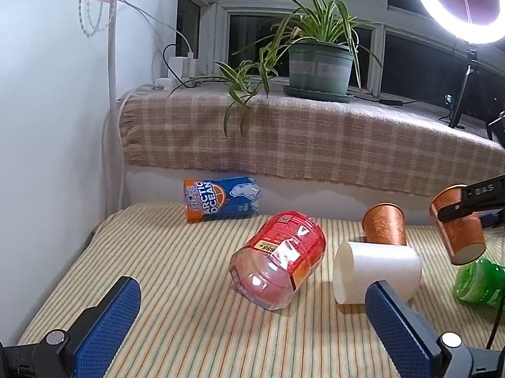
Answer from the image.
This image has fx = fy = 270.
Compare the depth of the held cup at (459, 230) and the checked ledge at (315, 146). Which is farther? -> the checked ledge
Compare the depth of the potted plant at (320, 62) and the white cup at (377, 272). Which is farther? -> the potted plant
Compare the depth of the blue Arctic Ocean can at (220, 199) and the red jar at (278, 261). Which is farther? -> the blue Arctic Ocean can
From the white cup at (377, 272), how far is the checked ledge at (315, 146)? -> 9.5 in
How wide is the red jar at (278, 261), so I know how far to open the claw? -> 2.8 in
